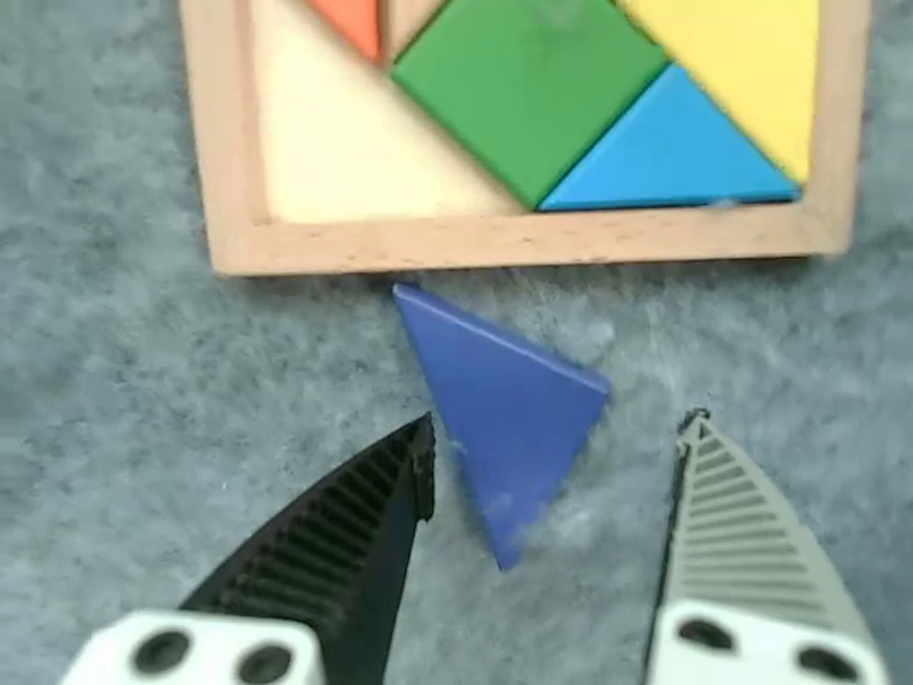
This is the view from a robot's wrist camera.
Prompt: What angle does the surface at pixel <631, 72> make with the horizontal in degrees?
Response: 2°.

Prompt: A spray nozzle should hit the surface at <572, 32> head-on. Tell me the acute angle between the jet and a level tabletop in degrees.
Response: 89°.

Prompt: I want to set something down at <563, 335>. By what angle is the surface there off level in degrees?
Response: 0°.

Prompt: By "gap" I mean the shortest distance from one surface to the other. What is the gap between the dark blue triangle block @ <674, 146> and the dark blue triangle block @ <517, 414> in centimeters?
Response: 2.4 centimeters.

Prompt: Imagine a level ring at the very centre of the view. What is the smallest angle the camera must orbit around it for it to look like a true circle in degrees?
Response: 12°.

